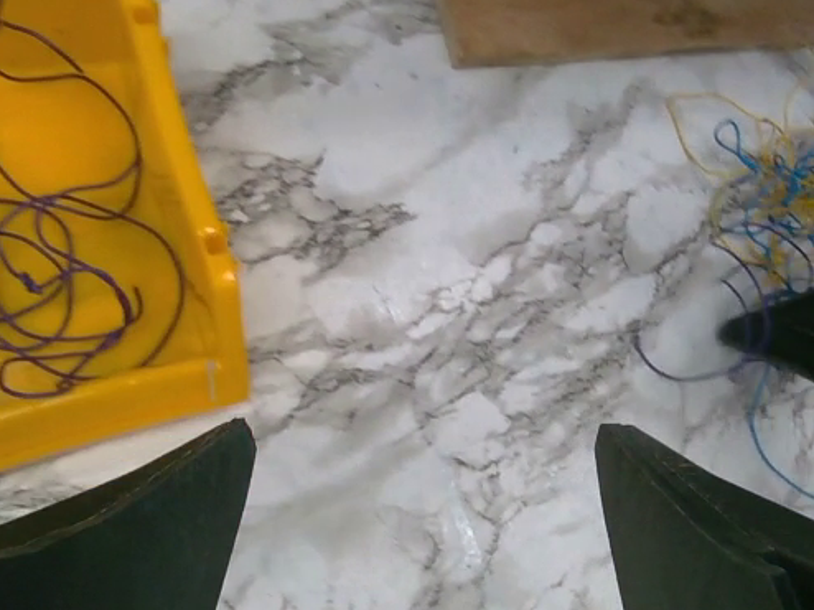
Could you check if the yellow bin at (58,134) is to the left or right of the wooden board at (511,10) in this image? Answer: left
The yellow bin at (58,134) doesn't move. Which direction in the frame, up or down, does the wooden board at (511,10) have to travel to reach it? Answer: down
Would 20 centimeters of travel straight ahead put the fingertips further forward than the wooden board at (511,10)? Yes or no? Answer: no
